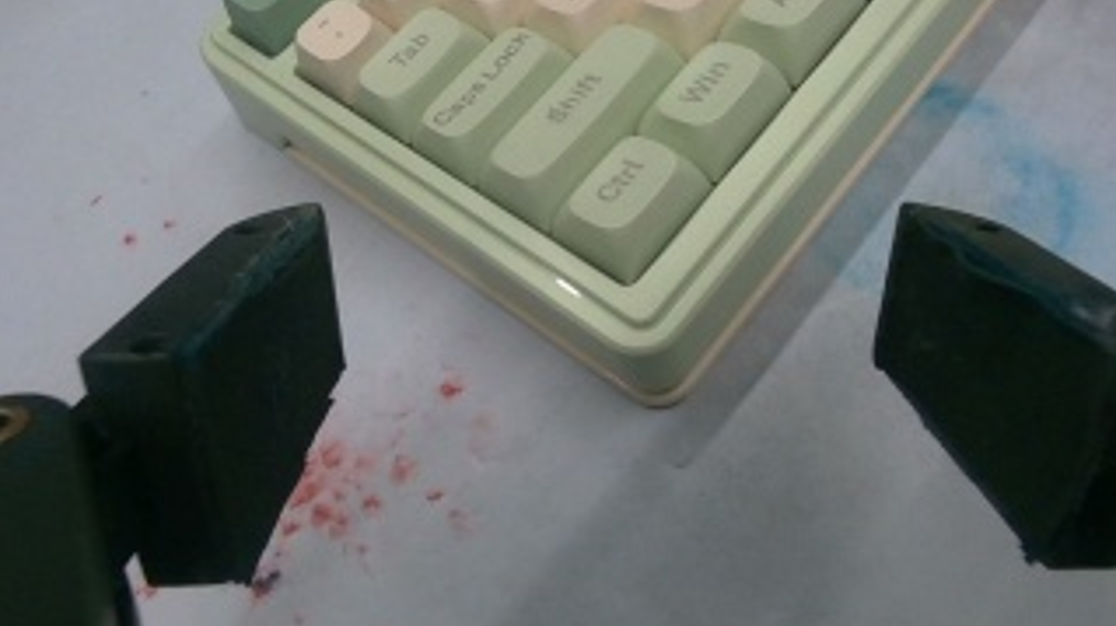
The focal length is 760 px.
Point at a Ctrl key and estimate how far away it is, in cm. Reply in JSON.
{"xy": [627, 197], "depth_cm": 12.2}
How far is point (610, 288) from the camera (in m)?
0.123
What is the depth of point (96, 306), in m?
0.190
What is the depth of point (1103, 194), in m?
0.129
